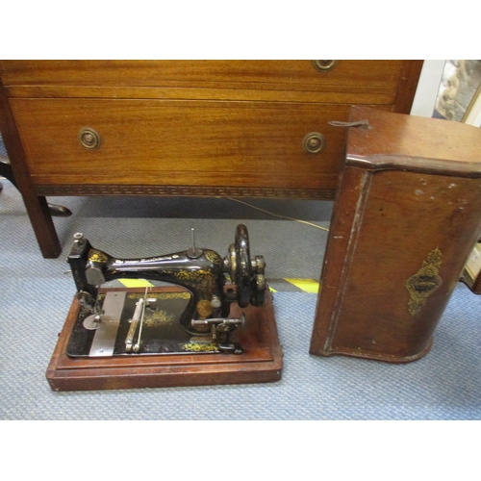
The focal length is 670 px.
Measured end to end, the wooden base of sewing machine at (x=173, y=364) is approximately 0.5 meters.
The carved moulding on chest at (x=189, y=189) has a depth from the camera of 1.6 meters.
The true length of the antique sewing machine at (x=166, y=320), not its pixel size, is 0.4 meters.
The direct distance between the sewing machine balance wheel at (x=247, y=271) and the wooden base of sewing machine at (x=173, y=364) works out to 0.3 meters.
